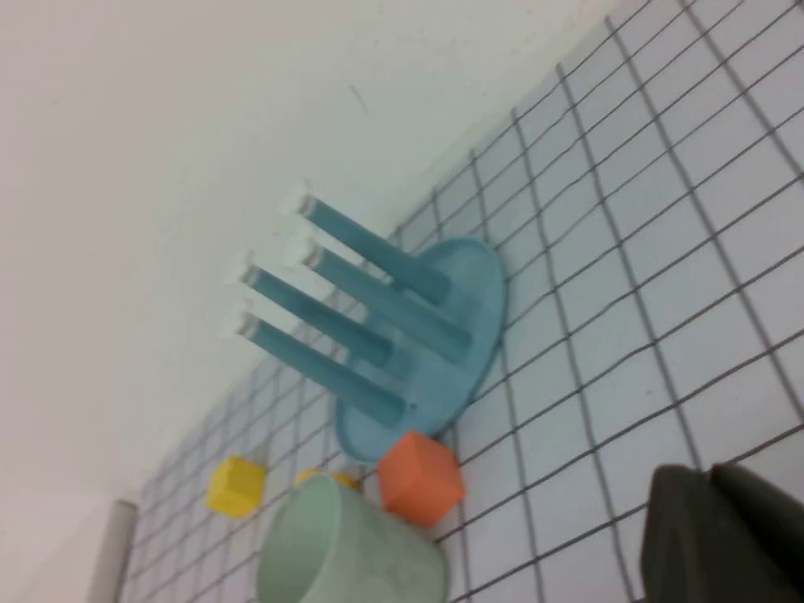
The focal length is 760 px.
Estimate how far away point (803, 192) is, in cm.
34.8
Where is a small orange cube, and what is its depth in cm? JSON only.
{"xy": [421, 478], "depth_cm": 40.6}
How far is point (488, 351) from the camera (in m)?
0.461
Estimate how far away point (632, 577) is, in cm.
32.2
